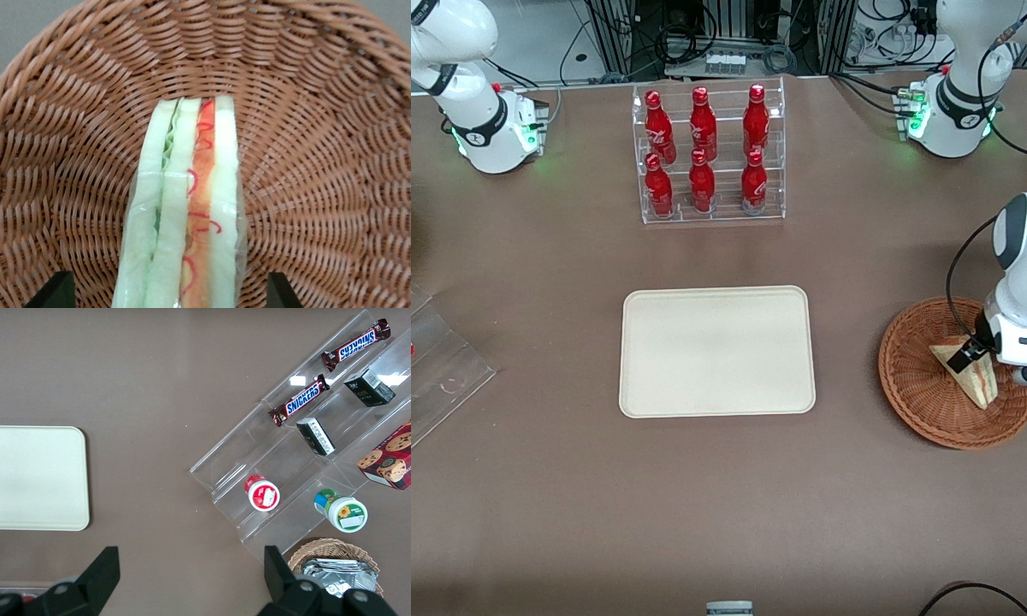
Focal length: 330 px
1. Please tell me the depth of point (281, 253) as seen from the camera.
227 mm
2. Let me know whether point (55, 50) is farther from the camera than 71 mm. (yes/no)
yes
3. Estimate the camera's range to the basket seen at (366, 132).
210 mm
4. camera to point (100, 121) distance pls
217 mm
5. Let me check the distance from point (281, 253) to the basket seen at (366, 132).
97 mm
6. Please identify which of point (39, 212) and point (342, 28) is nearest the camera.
point (342, 28)
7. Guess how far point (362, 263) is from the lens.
224 mm
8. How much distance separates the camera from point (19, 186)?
201 mm
